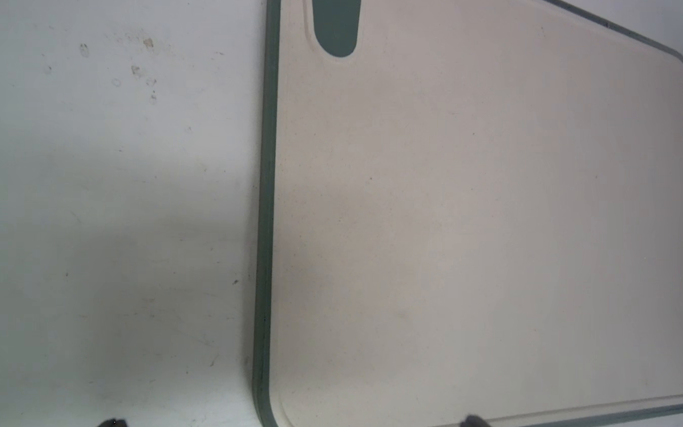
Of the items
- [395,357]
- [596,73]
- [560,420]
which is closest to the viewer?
[395,357]

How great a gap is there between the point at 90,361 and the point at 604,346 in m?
0.315

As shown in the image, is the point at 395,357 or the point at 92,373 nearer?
the point at 92,373

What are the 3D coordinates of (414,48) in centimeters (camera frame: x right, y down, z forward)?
(4.2, -9.3, 22.2)

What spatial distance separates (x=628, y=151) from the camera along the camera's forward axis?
305mm

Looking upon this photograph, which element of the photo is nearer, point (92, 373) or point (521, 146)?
point (92, 373)

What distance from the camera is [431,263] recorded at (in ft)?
0.663

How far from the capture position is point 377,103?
7.99 inches

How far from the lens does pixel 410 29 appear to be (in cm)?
22.3

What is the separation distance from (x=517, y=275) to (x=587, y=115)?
13.9 centimetres

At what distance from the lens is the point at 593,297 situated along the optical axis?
26.0 centimetres

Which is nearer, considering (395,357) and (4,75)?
(4,75)

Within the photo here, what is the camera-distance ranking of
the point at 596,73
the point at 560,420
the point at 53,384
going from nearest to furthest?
the point at 53,384
the point at 560,420
the point at 596,73

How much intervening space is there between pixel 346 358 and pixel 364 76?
0.478 ft

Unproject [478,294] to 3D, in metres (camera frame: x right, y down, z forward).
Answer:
(0.080, 0.046, 0.214)

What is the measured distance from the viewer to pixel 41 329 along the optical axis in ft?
0.381

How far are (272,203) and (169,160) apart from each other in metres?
0.051

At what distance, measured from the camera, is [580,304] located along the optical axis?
25.3cm

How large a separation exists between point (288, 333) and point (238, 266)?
0.127 ft

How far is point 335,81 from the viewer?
0.193m

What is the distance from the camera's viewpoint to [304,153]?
178 millimetres

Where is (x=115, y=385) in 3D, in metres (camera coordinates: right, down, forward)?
(-0.094, 0.067, 0.125)

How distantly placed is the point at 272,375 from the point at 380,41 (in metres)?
0.183
